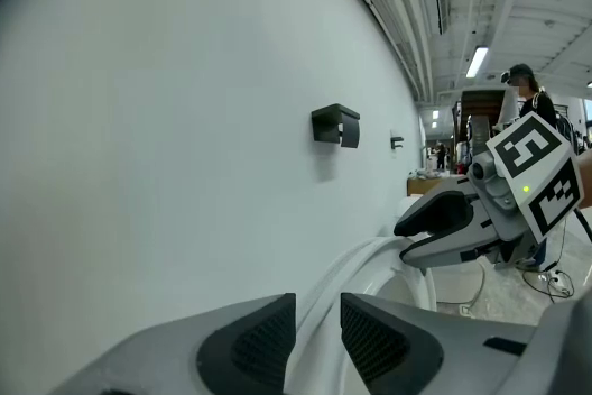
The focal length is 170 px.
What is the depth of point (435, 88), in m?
3.14
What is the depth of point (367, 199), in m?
0.96
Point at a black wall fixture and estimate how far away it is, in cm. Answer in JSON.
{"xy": [335, 125], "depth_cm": 50.4}
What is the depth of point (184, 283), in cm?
26.5
